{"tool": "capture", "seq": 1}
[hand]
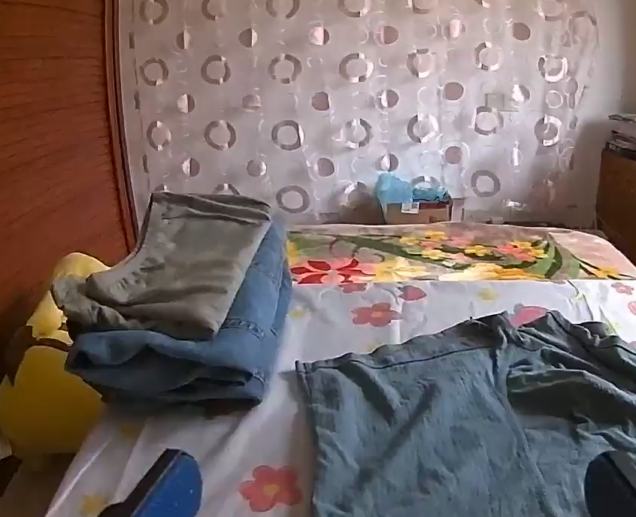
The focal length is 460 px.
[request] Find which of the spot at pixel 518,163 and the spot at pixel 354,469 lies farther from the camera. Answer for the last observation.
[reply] I'd go with the spot at pixel 518,163.
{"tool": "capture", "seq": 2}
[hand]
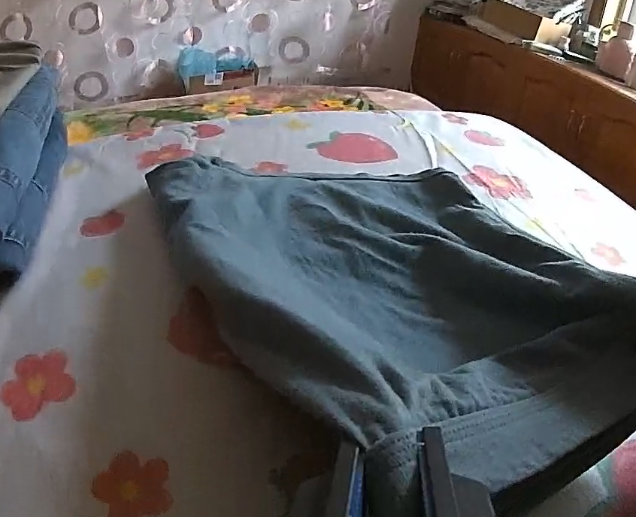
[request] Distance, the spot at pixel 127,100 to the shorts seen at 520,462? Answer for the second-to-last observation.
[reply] Around 232 cm.
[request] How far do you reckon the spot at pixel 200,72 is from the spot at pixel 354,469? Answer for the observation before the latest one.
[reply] That's roughly 211 cm.
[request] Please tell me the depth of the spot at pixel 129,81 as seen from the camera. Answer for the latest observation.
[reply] Looks like 184 cm.
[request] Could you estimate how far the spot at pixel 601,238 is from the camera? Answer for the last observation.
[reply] 33 cm.
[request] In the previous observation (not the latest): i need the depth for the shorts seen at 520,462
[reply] 28 cm.
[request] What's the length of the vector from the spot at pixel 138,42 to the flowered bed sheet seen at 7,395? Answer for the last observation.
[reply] The distance is about 199 cm.
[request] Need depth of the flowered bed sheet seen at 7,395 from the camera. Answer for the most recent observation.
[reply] 18 cm.
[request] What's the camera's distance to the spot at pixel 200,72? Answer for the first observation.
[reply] 203 cm, roughly.
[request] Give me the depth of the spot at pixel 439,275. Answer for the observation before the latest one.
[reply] 124 cm.
